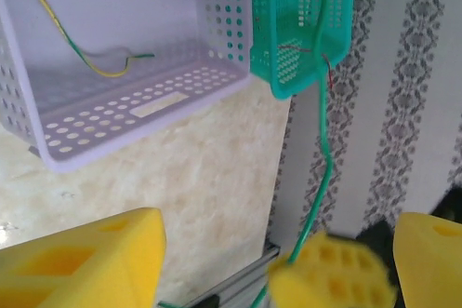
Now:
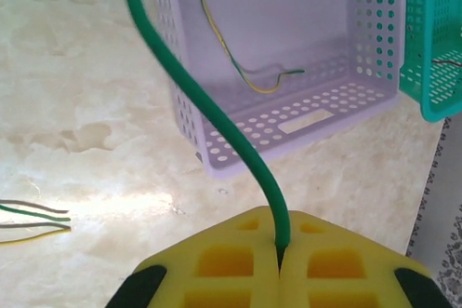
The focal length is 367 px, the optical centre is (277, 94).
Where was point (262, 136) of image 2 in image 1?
[112, 122]
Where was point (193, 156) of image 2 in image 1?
[26, 153]
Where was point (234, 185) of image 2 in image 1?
[81, 186]
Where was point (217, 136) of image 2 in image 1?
[57, 127]
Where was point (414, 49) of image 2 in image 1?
[261, 31]
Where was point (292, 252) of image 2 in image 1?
on the gripper
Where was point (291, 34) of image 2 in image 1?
[137, 15]
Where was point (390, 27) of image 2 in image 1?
[238, 9]
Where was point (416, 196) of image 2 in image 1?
[271, 177]
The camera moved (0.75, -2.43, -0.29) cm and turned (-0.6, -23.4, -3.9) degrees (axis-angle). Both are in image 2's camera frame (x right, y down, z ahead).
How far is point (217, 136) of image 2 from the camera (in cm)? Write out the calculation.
Same point in image 1: (57, 127)
Lens distortion: small
With the camera's turn undone = (57, 127) rotated by (0.6, 23.4, 3.9) degrees = (227, 111)
Shift in y = 111 − 136 = -25 px
Pixels from centre = 111 − 94 = 17 px
Depth = (focal length × move down − pixels from centre × move ahead) / shift = (367 × (-2.43) − 17 × (-0.29)) / (-25) = (-891.81 − (-4.93)) / (-25) = -886.88 / (-25) = 35.5 cm
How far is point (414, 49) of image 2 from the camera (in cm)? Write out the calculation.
Same point in image 1: (261, 31)
Lens distortion: small
With the camera's turn undone = (261, 31) rotated by (0.6, 23.4, 3.9) degrees = (422, 27)
Shift in y = 27 − 49 = -22 px
Pixels from centre = 27 − 94 = -67 px
Depth = (focal length × move down − pixels from centre × move ahead) / shift = (367 × (-2.43) − (-67) × (-0.29)) / (-22) = (-891.81 − 19.43) / (-22) = -911.24 / (-22) = 41.4 cm
